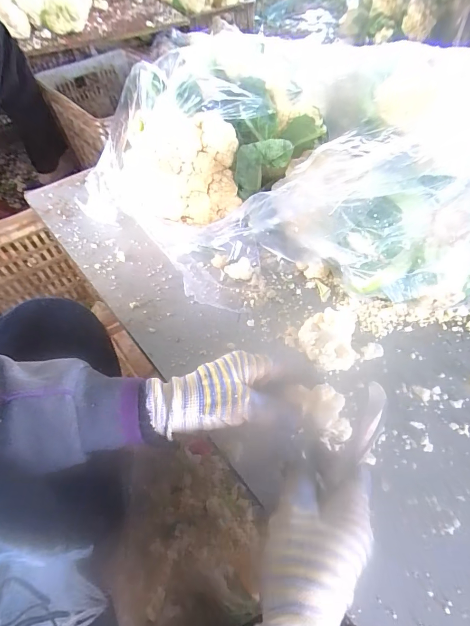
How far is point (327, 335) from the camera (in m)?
0.350
